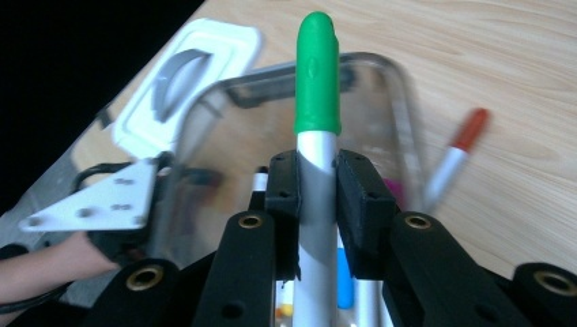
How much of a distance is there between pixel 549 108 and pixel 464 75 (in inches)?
2.95

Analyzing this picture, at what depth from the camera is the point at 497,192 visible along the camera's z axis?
0.245m

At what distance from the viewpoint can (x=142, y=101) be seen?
1.512 ft

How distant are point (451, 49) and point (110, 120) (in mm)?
494

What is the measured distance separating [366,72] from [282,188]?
0.141 m

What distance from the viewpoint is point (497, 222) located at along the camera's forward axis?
23.7 centimetres

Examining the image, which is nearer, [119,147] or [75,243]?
[75,243]

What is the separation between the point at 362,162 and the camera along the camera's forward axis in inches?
3.64

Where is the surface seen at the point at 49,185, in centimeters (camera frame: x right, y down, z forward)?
(-90.1, 8.6, 110.9)

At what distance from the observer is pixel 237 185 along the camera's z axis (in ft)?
1.118

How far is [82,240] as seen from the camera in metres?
0.285

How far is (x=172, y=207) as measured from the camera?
8.24 inches

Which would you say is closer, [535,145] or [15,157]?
[535,145]

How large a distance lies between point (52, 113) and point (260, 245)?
1.136 m

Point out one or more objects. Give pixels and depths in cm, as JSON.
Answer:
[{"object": "orange-capped marker", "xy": [457, 160], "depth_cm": 25.2}, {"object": "green cap", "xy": [316, 75], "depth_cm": 10.7}]

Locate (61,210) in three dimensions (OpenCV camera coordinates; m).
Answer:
(-0.158, 0.033, 0.205)

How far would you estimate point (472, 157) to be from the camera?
262mm

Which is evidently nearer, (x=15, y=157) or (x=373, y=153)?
(x=373, y=153)
